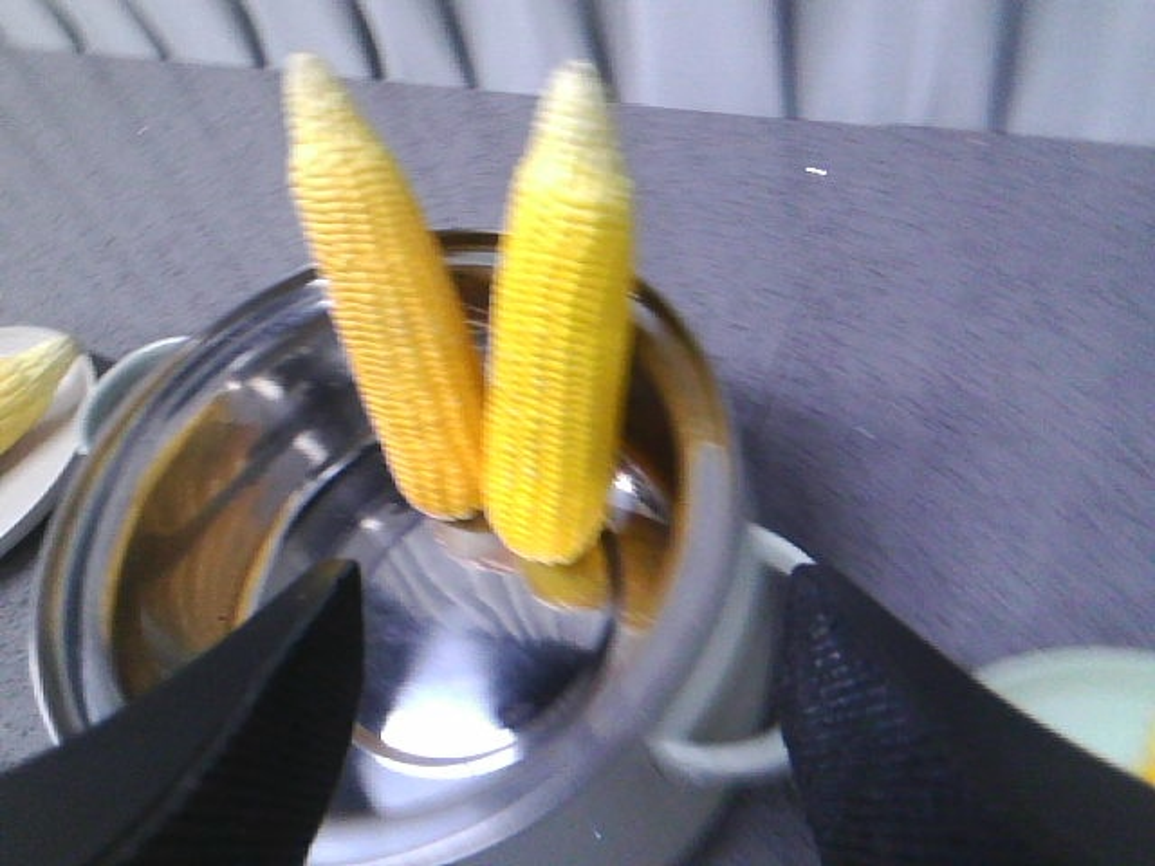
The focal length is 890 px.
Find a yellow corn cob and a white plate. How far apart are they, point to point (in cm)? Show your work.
Yellow corn cob: pixel (399, 314), depth ~ 31.4 cm
White plate: pixel (33, 468), depth ~ 50.8 cm
Gap across the image ~ 25.6 cm
Depth gap = 50.8 - 31.4 = 19.4 cm
Straight-line distance = sqrt(gap across the image**2 + depth gap**2) = sqrt(25.6**2 + 19.4**2) = 32.1 cm
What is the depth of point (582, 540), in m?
0.349
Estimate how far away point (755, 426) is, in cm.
44.2
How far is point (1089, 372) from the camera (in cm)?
42.5
